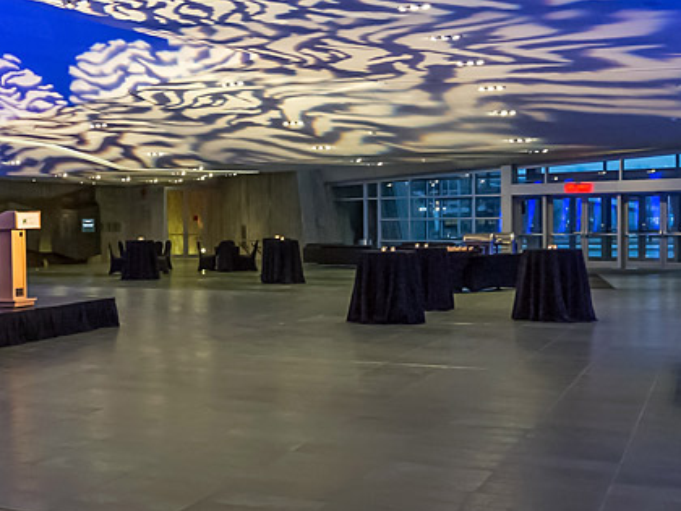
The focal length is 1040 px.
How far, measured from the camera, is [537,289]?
14754mm

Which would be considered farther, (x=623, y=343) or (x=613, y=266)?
(x=613, y=266)

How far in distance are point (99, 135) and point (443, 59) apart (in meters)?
10.4

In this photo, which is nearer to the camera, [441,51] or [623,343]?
[623,343]

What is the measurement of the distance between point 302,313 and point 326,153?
12562 mm

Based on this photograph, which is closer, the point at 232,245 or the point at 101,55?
the point at 101,55

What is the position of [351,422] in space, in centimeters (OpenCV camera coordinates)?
(5, 110, 691)

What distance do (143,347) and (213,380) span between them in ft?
8.52

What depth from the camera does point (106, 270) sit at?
3149 centimetres

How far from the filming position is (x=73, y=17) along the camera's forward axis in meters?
16.3

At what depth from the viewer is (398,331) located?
1304 centimetres

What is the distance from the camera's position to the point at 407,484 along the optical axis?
524 cm

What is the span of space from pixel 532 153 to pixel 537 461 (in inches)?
983

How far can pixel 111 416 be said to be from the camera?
700cm

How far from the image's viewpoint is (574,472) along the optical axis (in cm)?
557

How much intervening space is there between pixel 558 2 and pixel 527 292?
394 centimetres

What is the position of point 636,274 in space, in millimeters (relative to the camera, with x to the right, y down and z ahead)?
(7155, 517, 27051)

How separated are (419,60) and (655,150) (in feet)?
52.2

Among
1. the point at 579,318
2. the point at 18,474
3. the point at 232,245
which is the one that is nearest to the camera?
the point at 18,474

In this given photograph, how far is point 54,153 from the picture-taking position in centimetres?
2628

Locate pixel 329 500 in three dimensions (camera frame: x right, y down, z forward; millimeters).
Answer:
(-61, 1150, 4889)

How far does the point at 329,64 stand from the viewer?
675 inches

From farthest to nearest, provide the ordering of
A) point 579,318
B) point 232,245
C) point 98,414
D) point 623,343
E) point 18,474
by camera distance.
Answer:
point 232,245 → point 579,318 → point 623,343 → point 98,414 → point 18,474
